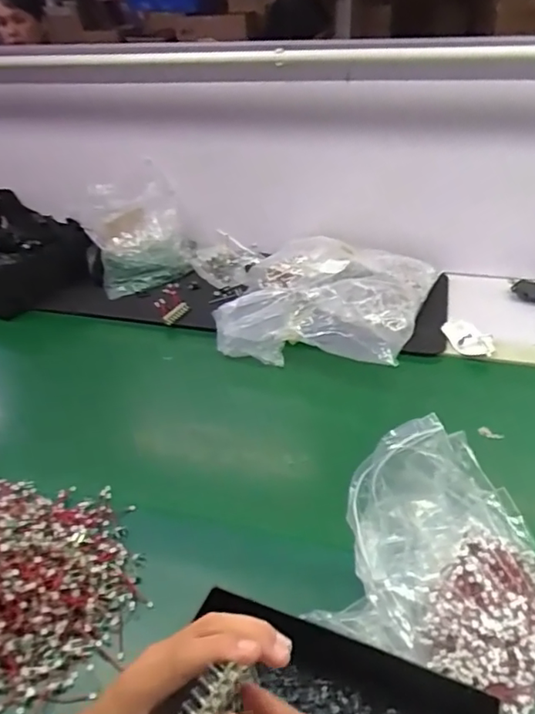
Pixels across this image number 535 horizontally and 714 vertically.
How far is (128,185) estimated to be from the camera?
1.229 meters

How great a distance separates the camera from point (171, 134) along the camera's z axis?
1137 mm

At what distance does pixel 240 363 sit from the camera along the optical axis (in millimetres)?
903

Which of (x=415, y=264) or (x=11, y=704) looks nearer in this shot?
(x=11, y=704)

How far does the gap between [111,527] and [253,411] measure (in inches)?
12.08

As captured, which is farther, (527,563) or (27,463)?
(27,463)

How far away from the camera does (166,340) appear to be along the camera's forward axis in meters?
0.987

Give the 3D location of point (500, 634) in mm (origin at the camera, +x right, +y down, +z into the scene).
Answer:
(184, 219, 451)

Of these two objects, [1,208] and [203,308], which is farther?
[1,208]

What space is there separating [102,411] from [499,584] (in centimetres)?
64.4

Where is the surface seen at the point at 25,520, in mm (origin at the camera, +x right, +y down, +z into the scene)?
(-248, 168, 589)

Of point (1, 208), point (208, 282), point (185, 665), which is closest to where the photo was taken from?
point (185, 665)

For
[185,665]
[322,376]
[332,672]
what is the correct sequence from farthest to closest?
[322,376], [332,672], [185,665]

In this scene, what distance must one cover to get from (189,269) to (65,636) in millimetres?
759

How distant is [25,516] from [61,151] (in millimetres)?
902

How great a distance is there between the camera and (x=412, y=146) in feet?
3.389

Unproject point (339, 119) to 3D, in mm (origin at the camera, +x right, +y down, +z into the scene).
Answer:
(130, -426, 1028)

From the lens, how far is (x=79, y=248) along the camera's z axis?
1110mm

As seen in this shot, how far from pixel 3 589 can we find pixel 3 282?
0.671 metres

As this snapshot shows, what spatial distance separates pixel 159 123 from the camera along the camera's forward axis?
112.6 cm

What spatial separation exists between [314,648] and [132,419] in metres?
0.533

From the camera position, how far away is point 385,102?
986 millimetres

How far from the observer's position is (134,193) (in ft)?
4.057
